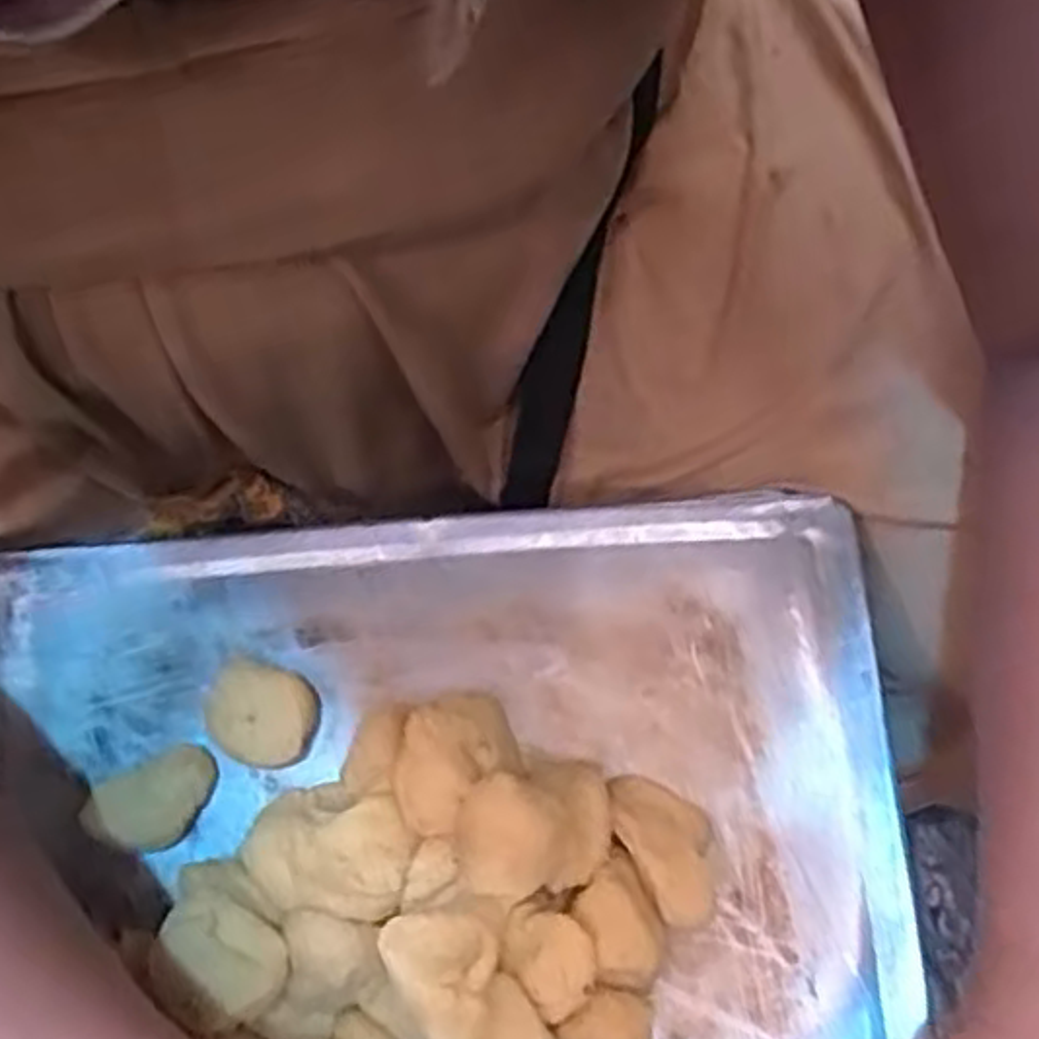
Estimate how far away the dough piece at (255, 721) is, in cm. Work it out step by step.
Edges: (204, 713), (320, 713)
Real size ~ 4.1 cm
Apparent size = 320 - 204 = 116 px
Focal length ~ 1140 px
Distance from the camera = focal length * real size / apparent size = 1140 * 4.1 / 116 = 40.3 cm
